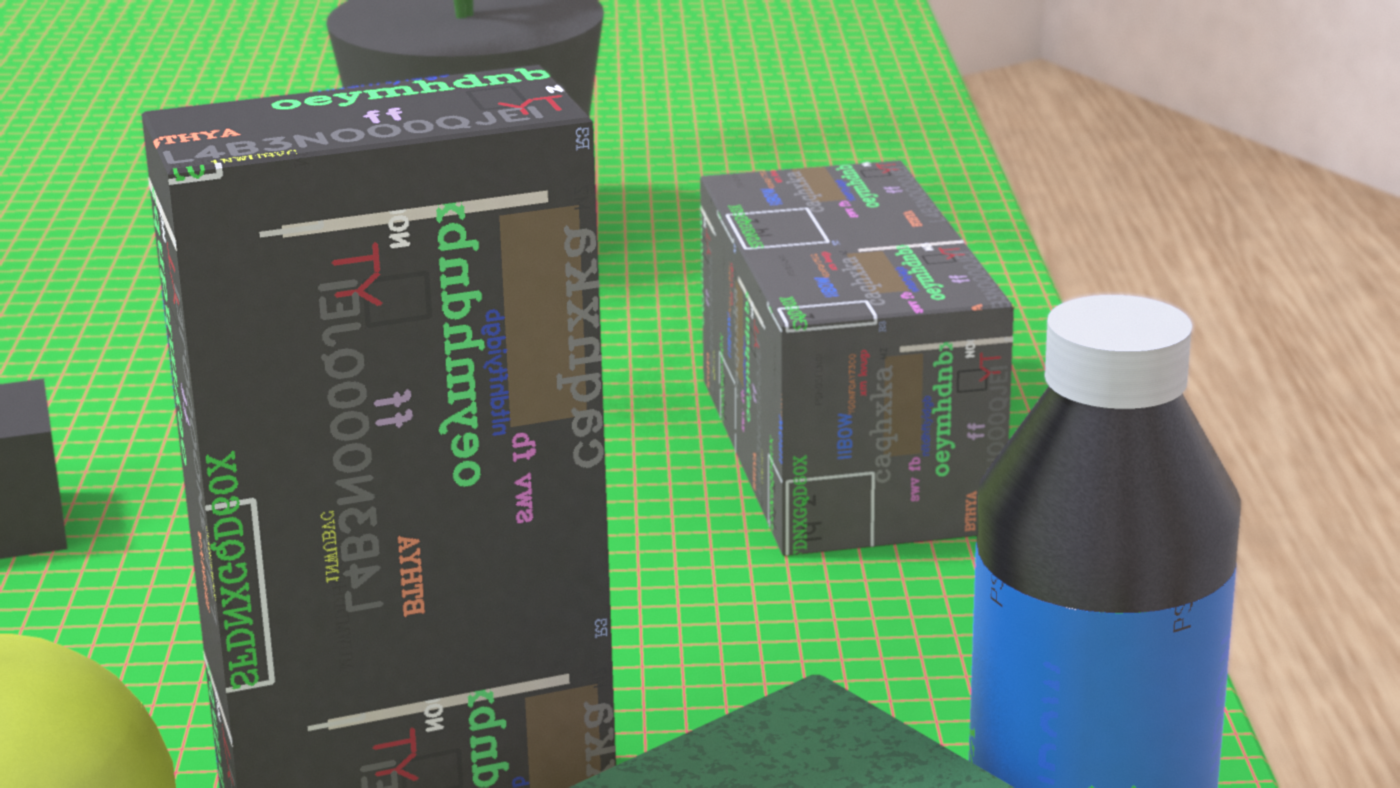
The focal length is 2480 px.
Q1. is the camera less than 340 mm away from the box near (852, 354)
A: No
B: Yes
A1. A

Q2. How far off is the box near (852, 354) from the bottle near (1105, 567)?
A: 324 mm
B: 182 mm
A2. B

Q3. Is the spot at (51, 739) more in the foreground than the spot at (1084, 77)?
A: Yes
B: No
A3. A

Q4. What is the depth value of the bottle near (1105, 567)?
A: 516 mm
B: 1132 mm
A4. A

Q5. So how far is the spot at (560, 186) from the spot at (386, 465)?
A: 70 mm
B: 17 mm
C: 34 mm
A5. A

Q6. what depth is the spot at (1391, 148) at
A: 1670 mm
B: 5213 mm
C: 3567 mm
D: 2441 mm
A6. C

